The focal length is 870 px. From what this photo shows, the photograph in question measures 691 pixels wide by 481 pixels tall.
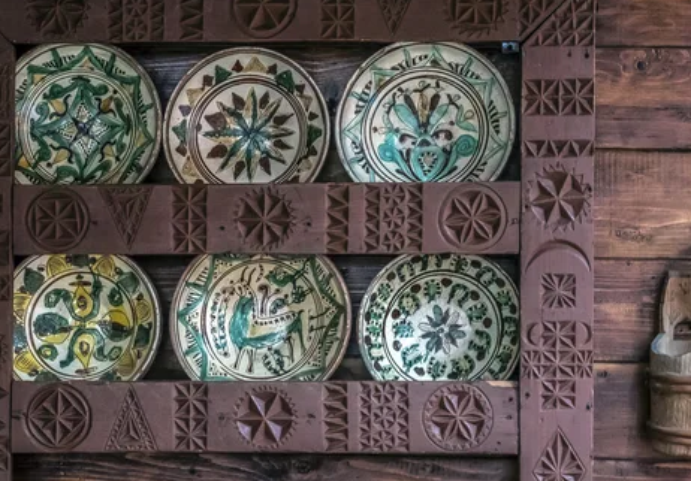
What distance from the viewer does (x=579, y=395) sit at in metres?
1.37

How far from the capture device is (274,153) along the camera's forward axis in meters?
1.46

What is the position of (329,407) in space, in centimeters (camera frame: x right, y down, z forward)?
(-2, 26, 139)

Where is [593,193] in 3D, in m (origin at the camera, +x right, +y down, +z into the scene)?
(0.40, -0.08, 1.38)

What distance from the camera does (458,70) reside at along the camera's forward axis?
1.44m

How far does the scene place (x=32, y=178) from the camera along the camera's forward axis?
4.82 ft

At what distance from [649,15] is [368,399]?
78cm

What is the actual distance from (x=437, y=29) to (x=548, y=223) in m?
0.36

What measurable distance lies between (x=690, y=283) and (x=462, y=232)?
0.38 m

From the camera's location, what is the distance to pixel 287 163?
1454 millimetres

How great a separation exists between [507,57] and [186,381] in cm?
75

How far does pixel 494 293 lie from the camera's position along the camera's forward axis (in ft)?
4.70

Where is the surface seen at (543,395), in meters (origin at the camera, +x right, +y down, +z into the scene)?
(0.31, 0.25, 1.38)

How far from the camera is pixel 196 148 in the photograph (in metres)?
1.46

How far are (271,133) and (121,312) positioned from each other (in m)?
0.39

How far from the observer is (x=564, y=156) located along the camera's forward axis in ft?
4.53

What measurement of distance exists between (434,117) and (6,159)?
704 mm

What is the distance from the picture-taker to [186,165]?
57.4 inches
